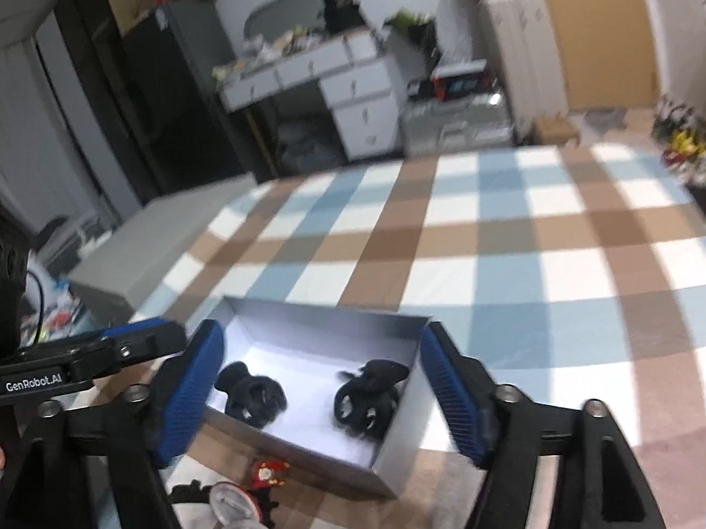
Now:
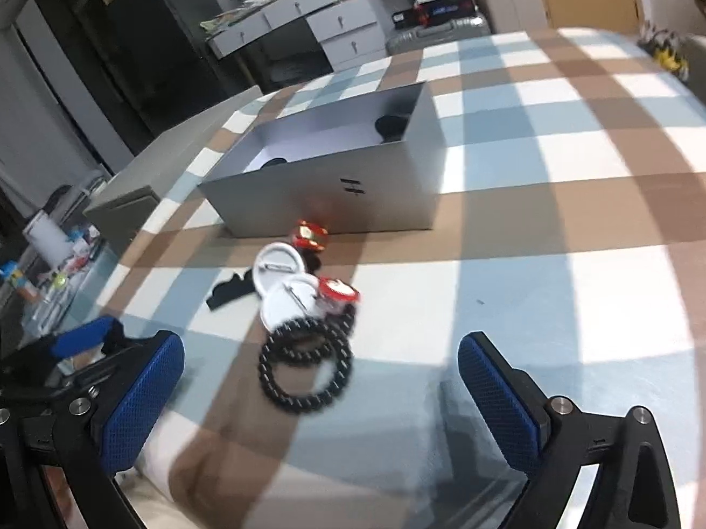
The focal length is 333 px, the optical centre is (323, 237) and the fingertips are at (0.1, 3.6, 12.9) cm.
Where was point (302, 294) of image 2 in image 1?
out of view
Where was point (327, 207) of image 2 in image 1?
[289, 454]
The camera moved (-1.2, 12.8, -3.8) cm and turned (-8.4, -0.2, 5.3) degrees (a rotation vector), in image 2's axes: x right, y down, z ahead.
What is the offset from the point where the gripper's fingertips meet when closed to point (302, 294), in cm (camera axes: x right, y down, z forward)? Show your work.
In image 1: out of view, so can't triangulate
Depth ≈ 19.2 cm
Right of the camera = (x - centre x) × depth / focal length = (302 - 323) × 19.2 / 333 = -1.2 cm
Down from the camera = (y - centre y) × depth / focal length = (294 - 237) × 19.2 / 333 = 3.3 cm
From the fingertips = (right, down, depth) - fingertips = (-1.2, 3.3, 19.2) - (0.1, 3.6, 12.9) = (-1.3, -0.3, 6.3) cm
Would closing now pinch that exact spot? no
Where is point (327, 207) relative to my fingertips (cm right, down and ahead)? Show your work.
In image 1: (289, 454)
Lens distortion: too large to triangulate
Depth ≈ 22.3 cm
Right of the camera = (x - centre x) × depth / focal length = (327 - 323) × 22.3 / 333 = 0.3 cm
Down from the camera = (y - centre y) × depth / focal length = (207 - 237) × 22.3 / 333 = -2.0 cm
From the fingertips = (right, down, depth) - fingertips = (0.3, -2.0, 22.3) - (0.1, 3.6, 12.9) = (0.2, -5.6, 9.4) cm
Would closing now pinch that exact spot? no
